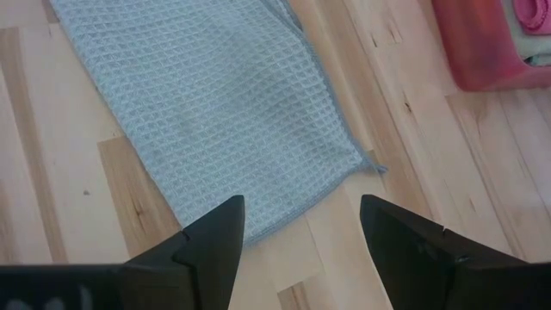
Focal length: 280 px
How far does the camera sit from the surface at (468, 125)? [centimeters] 30.3 cm
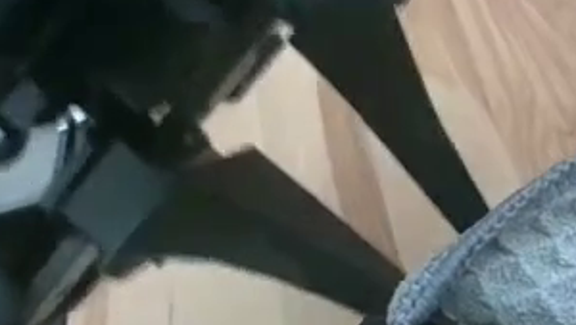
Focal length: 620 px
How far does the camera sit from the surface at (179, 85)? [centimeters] 13.0 cm
